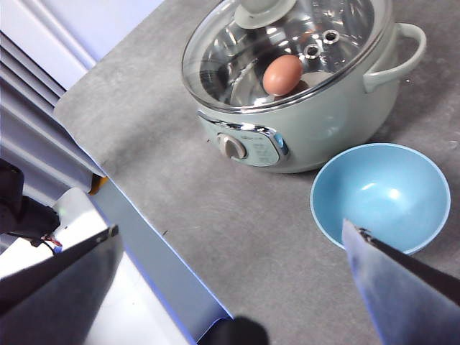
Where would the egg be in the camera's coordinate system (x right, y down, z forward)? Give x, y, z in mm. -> (59, -121, 400)
